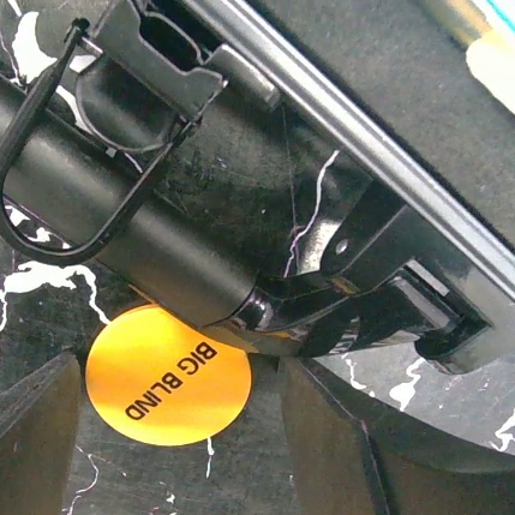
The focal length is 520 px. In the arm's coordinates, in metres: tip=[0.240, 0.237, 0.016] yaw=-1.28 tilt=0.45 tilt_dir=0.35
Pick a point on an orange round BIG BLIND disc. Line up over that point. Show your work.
Orange round BIG BLIND disc: at (166, 377)
Where the gripper would land: (180, 359)
Gap right in the image: about -0.004 m
Gap up in the image: about -0.005 m
Image right, in the arm's axes = (cos(yaw), sin(yaw)) = (cos(-1.28), sin(-1.28)) = (0.287, -0.958)
Image up, in the arm's axes = (-sin(yaw), cos(yaw)) = (0.958, 0.287)
Move = gap right * image right + gap up * image up = -0.004 * (0.287, -0.958) + (-0.005) * (0.958, 0.287) = (-0.006, 0.002) m
Target = tip + move = (0.240, 0.237) + (-0.006, 0.002) = (0.234, 0.239) m
Length of the move = sqrt((-0.006)^2 + 0.002^2) = 0.006 m
Already lined up (within 0.02 m)? 0.006 < 0.02, so yes
